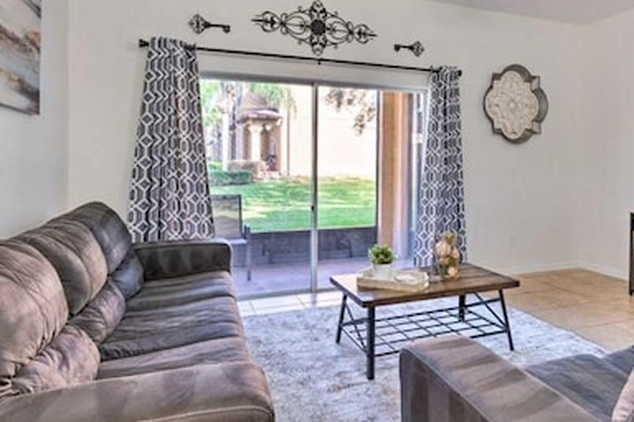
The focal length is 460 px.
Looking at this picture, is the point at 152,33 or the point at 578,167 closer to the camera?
the point at 152,33

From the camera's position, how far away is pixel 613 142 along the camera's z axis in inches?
174

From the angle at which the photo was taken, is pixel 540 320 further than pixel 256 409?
Yes

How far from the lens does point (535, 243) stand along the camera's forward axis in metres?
4.79

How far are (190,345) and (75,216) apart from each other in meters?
1.03

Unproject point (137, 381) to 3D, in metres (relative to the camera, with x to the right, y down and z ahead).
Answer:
(-0.43, 0.41, 1.20)

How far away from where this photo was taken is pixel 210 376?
1202mm

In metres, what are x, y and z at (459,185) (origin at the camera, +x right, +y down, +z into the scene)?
(1.35, -0.25, 4.17)

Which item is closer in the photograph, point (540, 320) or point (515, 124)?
point (540, 320)

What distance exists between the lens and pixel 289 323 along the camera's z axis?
3.40 metres

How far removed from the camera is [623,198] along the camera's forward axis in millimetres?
4369

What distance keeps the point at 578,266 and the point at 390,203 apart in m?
2.25

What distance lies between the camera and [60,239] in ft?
6.55

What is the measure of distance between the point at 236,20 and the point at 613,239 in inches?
166

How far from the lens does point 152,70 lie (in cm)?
338

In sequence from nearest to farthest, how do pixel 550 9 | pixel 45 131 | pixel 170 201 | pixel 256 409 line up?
1. pixel 256 409
2. pixel 45 131
3. pixel 170 201
4. pixel 550 9

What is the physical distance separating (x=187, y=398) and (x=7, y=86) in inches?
69.7

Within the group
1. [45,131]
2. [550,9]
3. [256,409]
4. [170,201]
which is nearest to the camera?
[256,409]

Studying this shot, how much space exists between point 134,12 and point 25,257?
8.26 ft

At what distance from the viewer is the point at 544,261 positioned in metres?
4.83

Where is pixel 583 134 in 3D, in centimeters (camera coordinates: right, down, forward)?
(296, -86, 476)

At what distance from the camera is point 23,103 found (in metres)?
2.34

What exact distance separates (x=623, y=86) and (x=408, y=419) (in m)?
4.41
